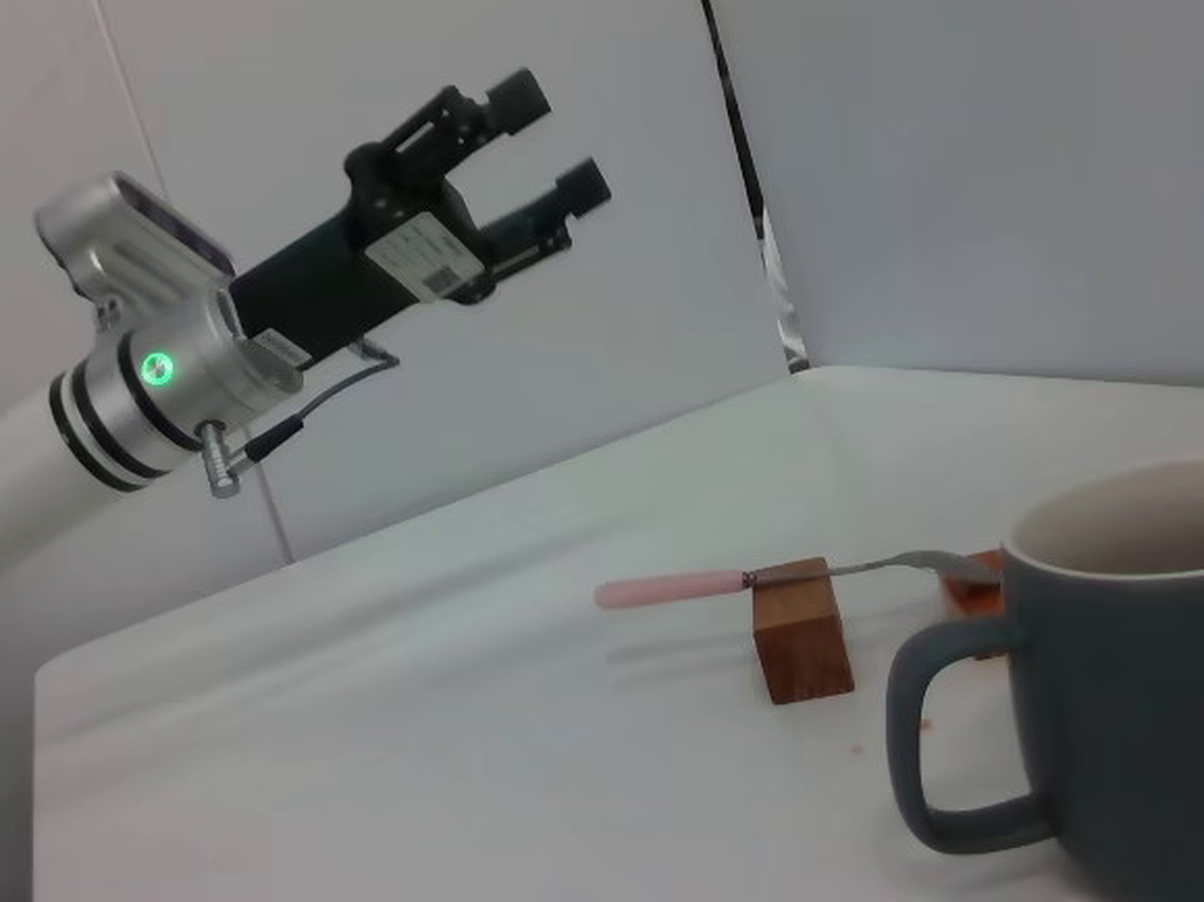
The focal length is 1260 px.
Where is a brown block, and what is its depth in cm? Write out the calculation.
Pixel: (795, 616)
Edges: (788, 584), (812, 700)
Apparent size = √((812 - 788)² + (700 - 584)²) = 118 px
Real size ≈ 4.3 cm
Depth = focal length · real size / apparent size = 1260 · 4.3 / 118 = 45.9 cm
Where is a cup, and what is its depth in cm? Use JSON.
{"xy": [1101, 630], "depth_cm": 27.6}
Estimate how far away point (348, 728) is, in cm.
54.5
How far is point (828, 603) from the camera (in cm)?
44.9
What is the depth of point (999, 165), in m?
0.742
